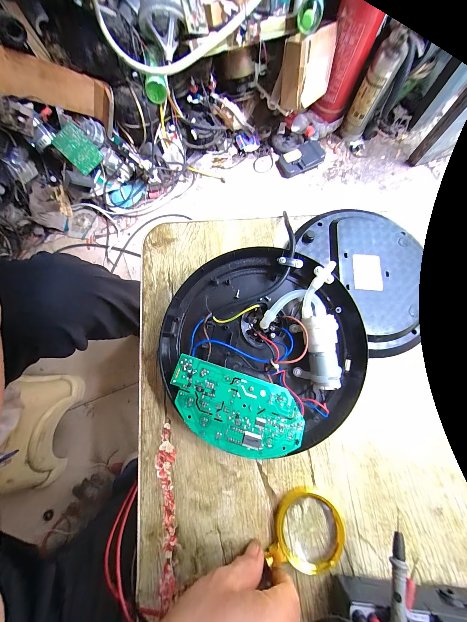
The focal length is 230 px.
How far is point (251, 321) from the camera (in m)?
0.23
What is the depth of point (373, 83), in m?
0.81
